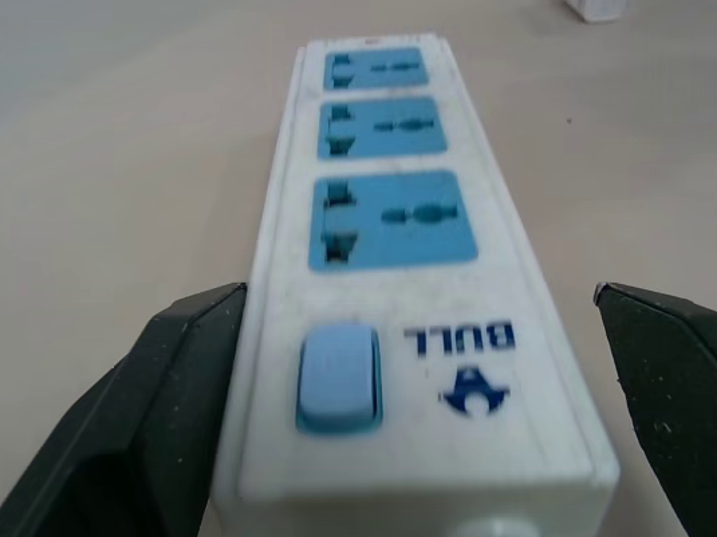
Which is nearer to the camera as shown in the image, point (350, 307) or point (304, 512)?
point (304, 512)

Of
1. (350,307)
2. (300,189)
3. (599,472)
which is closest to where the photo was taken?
(599,472)

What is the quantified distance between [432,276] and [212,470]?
0.157 feet

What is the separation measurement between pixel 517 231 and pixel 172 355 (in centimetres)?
6.7

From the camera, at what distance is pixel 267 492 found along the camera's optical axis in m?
0.068

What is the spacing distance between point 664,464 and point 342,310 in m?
0.056

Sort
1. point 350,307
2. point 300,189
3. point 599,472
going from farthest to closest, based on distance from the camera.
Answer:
point 300,189 → point 350,307 → point 599,472

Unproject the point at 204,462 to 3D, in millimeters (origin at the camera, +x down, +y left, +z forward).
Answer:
(28, 22, 76)

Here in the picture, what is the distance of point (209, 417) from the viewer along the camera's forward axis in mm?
79

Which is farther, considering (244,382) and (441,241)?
(441,241)

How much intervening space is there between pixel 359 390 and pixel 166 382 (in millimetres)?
26

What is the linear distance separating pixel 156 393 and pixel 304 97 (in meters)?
0.109

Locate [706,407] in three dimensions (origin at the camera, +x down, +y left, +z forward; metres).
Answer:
(0.019, -0.046, 0.069)

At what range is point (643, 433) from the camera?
0.085 m

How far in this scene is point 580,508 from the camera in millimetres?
70

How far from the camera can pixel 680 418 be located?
75 millimetres

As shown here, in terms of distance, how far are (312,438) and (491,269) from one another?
0.043 meters

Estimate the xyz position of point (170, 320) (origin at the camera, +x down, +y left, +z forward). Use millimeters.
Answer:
(8, 28, 79)

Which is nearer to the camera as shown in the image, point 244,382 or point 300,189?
point 244,382

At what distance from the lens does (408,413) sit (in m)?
0.076

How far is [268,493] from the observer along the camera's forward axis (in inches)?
2.67

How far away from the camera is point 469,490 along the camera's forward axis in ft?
0.224

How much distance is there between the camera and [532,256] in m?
0.096
